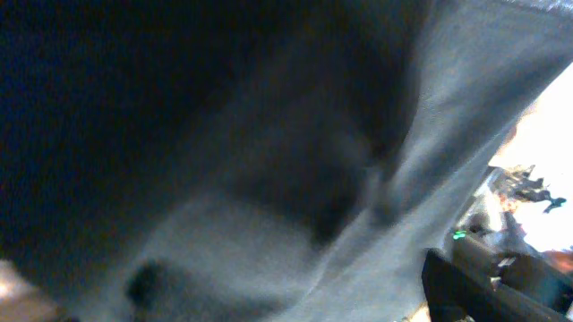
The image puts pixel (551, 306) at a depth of 33.4 centimetres.
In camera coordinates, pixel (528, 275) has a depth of 36.0 centimetres.
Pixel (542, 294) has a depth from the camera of 34.2 centimetres.
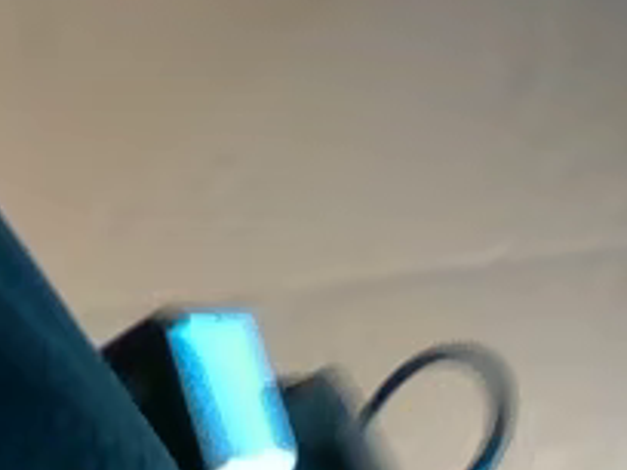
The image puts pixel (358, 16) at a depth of 89.6 centimetres.
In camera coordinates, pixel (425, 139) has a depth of 91.0 centimetres.
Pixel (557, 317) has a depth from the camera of 93.3 centimetres.
